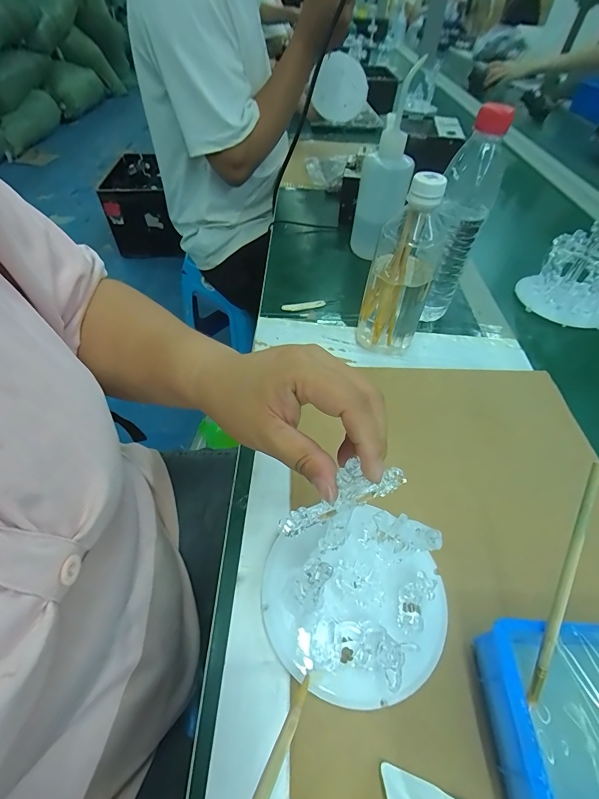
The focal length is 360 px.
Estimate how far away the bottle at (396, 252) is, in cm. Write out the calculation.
Edge pixels: (433, 173), (375, 352)
Real size ≈ 20.5 cm
Size in the image = sqrt((433 - 375)^2 + (352 - 173)^2) = 188 px
Depth = focal length * real size / size in the image = 360 * 20.5 / 188 = 39.3 cm
